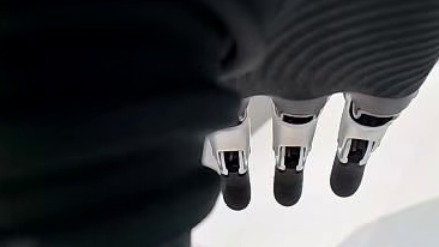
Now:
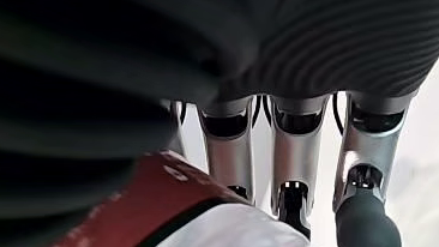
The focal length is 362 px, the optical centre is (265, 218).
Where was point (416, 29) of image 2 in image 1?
on the gripper
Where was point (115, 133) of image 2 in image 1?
on the gripper
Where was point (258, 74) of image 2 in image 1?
on the gripper
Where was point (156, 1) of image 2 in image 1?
on the gripper
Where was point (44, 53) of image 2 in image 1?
on the gripper
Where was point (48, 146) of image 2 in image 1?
on the gripper
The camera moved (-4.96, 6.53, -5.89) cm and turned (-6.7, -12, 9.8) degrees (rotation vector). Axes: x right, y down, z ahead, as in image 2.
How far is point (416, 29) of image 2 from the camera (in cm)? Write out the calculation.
Match in image 1: it moves with the camera, so can't triangulate
Estimated depth: about 6.3 cm
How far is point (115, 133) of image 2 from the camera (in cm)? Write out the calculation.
Match in image 1: it moves with the camera, so can't triangulate
Estimated depth: about 5.2 cm
